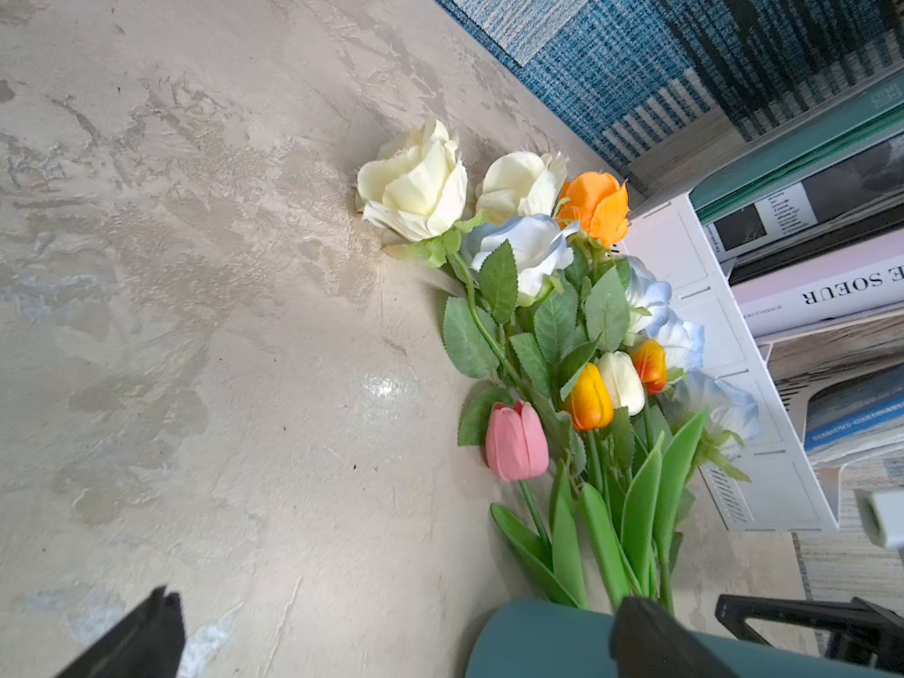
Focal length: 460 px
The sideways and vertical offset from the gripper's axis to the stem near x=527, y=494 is 3.1 inches to the right and 4.7 inches down.
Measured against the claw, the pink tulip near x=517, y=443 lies right.
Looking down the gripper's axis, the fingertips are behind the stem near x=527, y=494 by 6.5 inches.
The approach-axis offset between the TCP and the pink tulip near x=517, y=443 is 6.2 inches.
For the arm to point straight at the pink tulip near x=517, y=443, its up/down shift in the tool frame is 2.9 inches down.
